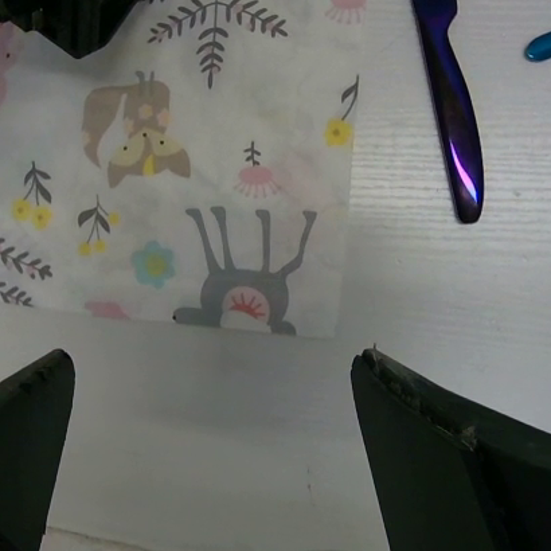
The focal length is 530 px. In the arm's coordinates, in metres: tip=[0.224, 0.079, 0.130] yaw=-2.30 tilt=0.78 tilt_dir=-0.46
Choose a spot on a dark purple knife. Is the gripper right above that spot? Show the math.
Dark purple knife: at (449, 78)
Where the gripper would land: (282, 295)
Gap right in the image: about 0.083 m
Gap up in the image: about 0.107 m
Image right, in the arm's axes = (cos(yaw), sin(yaw)) = (cos(-2.30), sin(-2.30)) = (-0.666, -0.746)
Image up, in the arm's axes = (-sin(yaw), cos(yaw)) = (0.746, -0.666)
Move = gap right * image right + gap up * image up = 0.083 * (-0.666, -0.746) + 0.107 * (0.746, -0.666) = (0.025, -0.133) m
Goal = tip + move = (0.224, 0.079) + (0.025, -0.133) = (0.249, -0.054) m
Length of the move = sqrt(0.025^2 + (-0.133)^2) = 0.135 m
Lined up (within 0.02 m)? 0.135 >= 0.02, so no
